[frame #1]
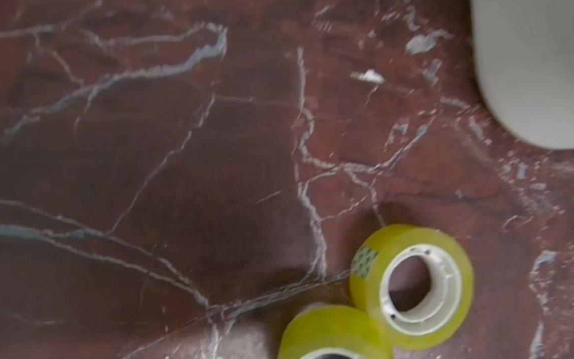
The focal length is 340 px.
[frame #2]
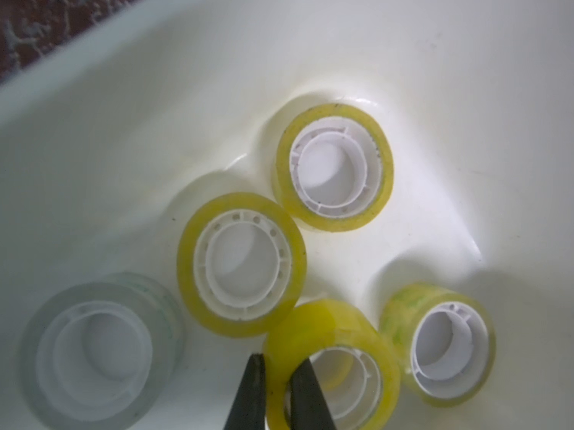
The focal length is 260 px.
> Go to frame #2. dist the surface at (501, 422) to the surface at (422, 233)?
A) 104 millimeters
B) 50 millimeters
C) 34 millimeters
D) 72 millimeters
D)
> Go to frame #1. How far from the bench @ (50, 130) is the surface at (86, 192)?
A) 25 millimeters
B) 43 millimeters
A)
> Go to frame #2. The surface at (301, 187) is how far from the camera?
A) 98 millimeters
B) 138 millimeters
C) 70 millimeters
A)
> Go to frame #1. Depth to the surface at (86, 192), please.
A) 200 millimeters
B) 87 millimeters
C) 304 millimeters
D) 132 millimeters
D)
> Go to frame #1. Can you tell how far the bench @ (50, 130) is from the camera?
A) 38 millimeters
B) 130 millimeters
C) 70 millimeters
B)
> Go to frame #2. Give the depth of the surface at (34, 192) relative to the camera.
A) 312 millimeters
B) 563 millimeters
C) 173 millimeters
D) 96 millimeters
D)
